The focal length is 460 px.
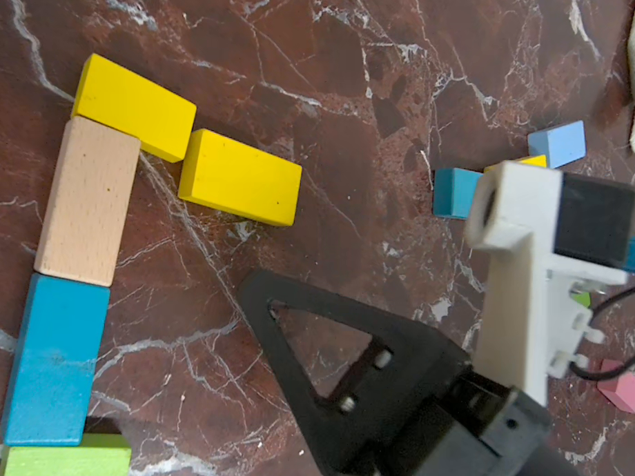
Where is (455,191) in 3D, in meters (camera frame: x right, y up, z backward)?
(0.085, 0.029, -0.335)

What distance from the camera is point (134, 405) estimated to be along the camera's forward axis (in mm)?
197

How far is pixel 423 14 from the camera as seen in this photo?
13.18 inches

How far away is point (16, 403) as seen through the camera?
150mm

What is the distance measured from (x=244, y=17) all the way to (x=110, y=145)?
0.341 feet

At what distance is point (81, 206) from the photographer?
0.166m

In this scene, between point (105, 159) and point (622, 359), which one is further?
point (622, 359)

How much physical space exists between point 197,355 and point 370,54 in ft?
0.651

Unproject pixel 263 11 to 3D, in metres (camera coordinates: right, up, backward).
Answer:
(-0.030, 0.111, -0.244)

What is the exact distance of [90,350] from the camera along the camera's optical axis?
16.9 cm

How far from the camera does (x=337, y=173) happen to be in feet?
0.930

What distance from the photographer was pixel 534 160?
1.325ft

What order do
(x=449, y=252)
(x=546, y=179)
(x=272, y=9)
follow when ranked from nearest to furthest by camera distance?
(x=546, y=179)
(x=272, y=9)
(x=449, y=252)

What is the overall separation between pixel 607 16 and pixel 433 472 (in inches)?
20.01

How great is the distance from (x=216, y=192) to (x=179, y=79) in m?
0.054

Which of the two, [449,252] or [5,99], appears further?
[449,252]

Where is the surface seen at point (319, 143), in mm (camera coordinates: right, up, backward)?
(-2, 50, -273)

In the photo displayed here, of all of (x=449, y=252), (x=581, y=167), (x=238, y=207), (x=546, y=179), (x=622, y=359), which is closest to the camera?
(x=546, y=179)

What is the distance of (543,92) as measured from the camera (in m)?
0.444

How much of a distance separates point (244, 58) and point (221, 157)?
58 millimetres

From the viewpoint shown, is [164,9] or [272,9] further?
[272,9]

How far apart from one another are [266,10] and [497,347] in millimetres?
184

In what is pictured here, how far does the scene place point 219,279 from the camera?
22.8 centimetres
